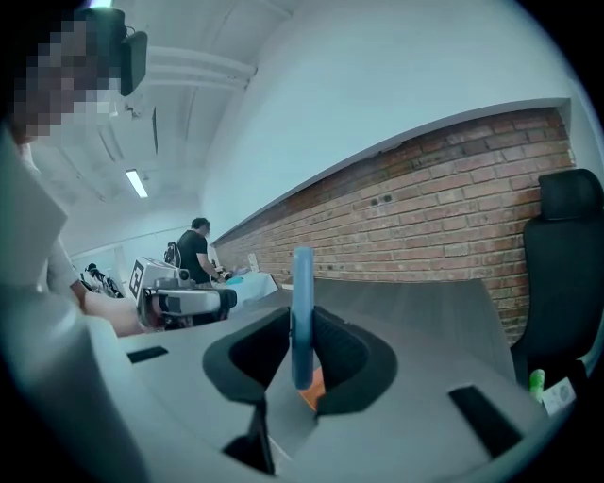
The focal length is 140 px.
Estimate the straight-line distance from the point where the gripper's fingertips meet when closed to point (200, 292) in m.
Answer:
0.112

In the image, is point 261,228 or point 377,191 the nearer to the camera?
point 377,191

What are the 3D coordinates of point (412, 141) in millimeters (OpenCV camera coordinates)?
(490, -433, 455)

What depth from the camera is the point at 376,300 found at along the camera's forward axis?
57.1cm

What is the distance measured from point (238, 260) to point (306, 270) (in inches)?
100.83

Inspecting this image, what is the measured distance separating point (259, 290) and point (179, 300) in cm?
142.0

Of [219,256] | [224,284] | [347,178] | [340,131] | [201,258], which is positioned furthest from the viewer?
[219,256]

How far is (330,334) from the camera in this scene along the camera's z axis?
8.0cm

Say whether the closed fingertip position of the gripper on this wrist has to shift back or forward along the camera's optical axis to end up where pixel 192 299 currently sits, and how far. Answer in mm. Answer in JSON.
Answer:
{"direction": "forward", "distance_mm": 24}

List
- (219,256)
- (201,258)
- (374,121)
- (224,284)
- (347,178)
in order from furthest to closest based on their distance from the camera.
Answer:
(219,256), (224,284), (201,258), (347,178), (374,121)

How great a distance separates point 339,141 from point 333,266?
0.737 metres

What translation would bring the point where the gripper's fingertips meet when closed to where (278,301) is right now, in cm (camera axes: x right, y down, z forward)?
(-13.5, 33.5, 72.9)

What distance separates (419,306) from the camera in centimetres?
42.2

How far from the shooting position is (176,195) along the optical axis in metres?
3.223

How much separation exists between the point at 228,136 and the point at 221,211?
44.31 inches

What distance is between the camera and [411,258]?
1.905 ft

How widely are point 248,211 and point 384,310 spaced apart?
1.344 meters

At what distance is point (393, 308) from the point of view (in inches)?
18.72

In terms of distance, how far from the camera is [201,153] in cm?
212.8

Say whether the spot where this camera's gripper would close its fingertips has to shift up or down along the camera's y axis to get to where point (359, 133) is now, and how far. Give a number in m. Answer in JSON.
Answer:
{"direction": "up", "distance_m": 0.510}

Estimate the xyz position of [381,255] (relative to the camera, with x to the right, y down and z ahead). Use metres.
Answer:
(0.423, 0.085, 0.690)

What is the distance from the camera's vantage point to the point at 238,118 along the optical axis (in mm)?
1190

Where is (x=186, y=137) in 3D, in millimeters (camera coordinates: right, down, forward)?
(-1854, -1640, 1605)

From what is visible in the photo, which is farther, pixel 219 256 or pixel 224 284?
pixel 219 256

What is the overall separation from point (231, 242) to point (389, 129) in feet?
8.628

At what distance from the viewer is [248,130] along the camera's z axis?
1.085 m
